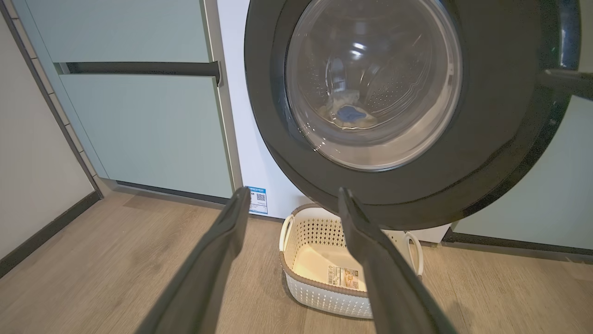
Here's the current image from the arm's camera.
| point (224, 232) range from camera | 7.5 centimetres |
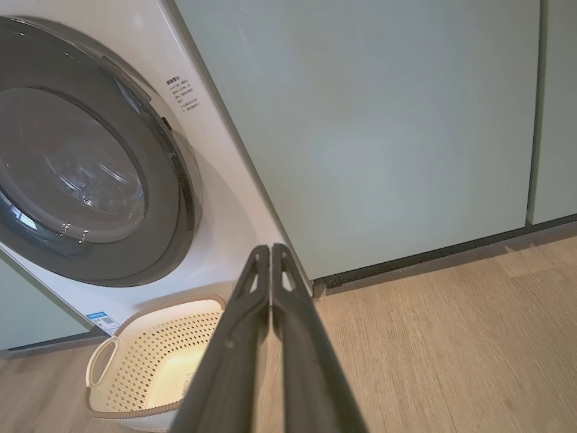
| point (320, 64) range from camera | 37.6 centimetres |
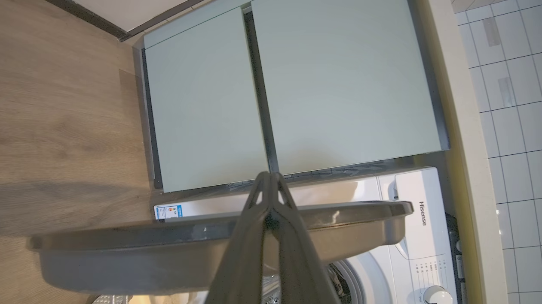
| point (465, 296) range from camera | 42.4 centimetres |
